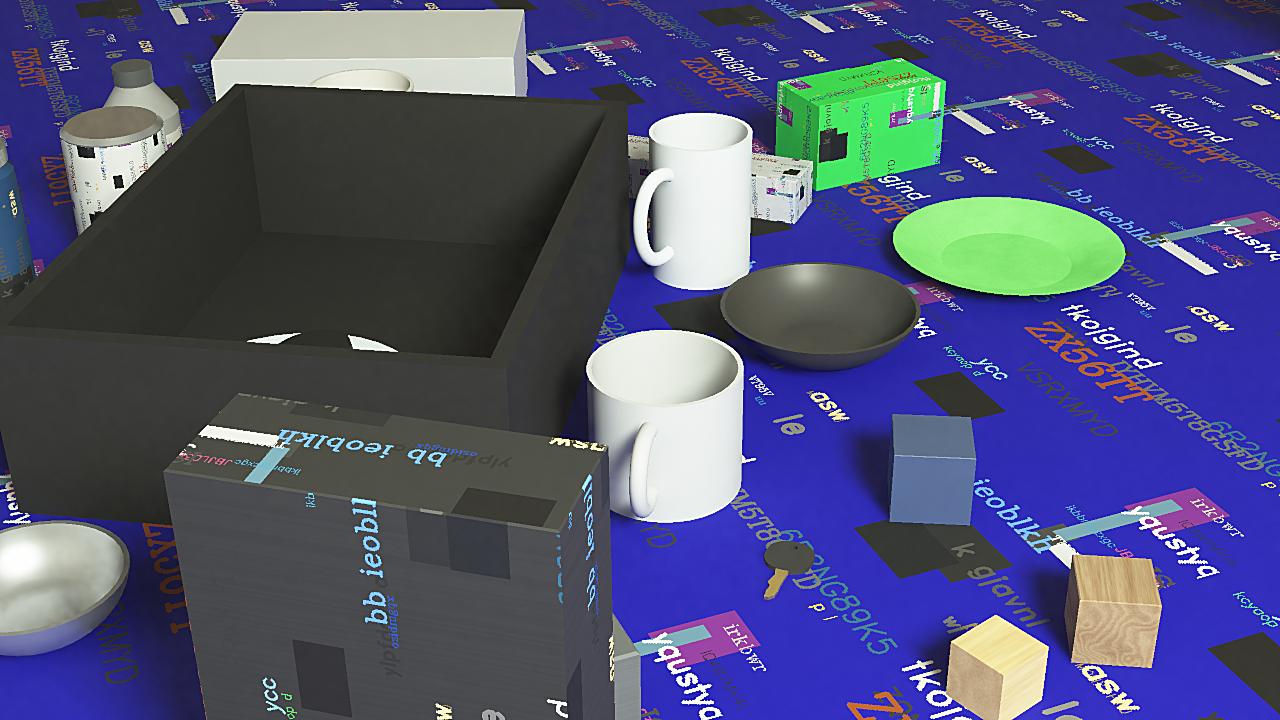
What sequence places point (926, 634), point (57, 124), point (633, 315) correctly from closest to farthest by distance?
point (926, 634)
point (633, 315)
point (57, 124)

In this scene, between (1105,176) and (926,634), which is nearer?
(926,634)

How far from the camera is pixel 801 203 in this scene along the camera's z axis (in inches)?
53.65

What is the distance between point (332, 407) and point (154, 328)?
0.515 metres

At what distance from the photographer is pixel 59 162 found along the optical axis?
1.483 m

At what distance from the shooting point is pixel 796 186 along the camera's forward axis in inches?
52.77

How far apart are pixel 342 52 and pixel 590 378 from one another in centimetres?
61.7

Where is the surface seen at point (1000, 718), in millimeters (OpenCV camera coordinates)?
(176, 175, 841)

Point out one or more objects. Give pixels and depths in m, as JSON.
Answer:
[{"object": "box", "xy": [861, 121], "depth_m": 1.400}, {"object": "block", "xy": [996, 670], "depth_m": 0.830}]

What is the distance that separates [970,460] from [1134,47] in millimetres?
876

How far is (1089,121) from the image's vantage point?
1.538 meters

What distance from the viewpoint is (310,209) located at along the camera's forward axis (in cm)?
133.3

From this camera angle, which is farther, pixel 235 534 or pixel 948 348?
pixel 948 348

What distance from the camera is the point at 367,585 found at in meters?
0.651

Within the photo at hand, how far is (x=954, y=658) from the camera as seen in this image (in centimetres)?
85.2

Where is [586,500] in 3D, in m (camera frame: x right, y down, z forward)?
(-0.020, 0.052, 0.643)

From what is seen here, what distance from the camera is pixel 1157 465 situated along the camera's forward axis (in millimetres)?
1047

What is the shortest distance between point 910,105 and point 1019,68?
0.958ft
